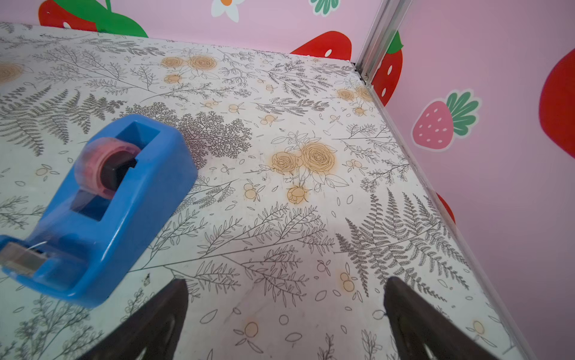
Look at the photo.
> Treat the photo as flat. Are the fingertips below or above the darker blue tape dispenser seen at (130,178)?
Below
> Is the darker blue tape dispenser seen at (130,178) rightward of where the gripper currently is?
No
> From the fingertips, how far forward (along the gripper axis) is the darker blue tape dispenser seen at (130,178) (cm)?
Roughly 5.4 cm
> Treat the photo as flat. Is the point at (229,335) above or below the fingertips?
Below
